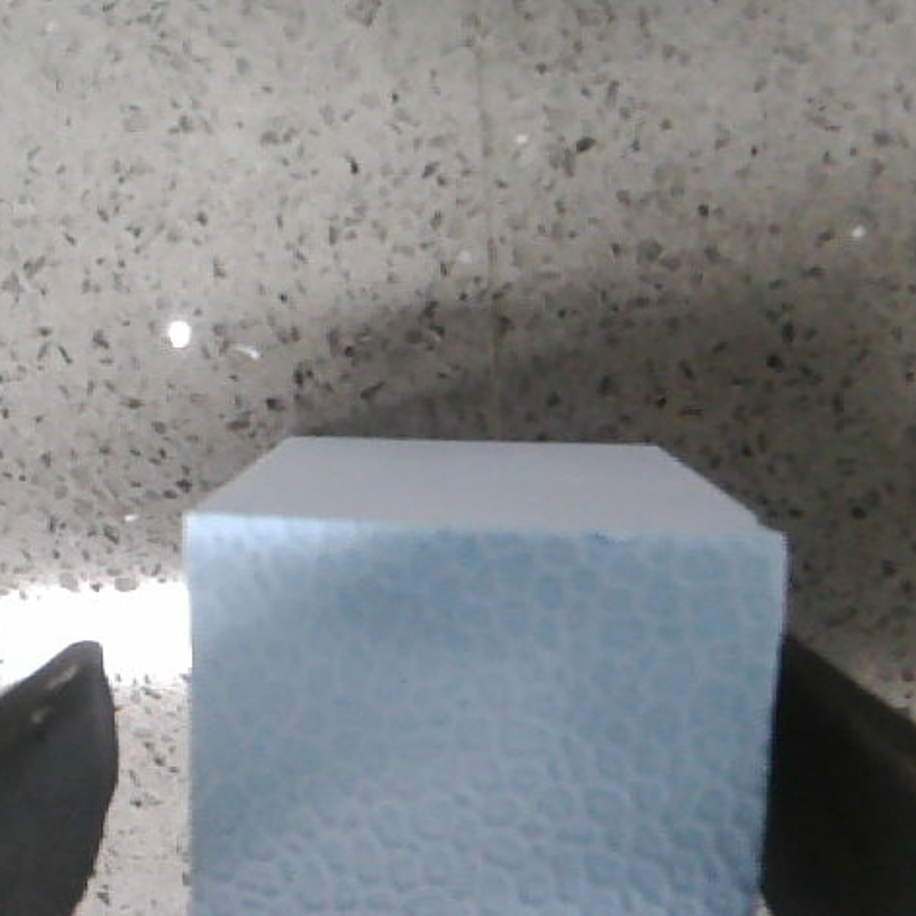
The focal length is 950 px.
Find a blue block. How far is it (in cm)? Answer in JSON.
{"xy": [488, 660], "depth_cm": 9.6}
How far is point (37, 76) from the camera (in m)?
0.15
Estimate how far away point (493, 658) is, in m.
0.10
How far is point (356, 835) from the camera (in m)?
0.10
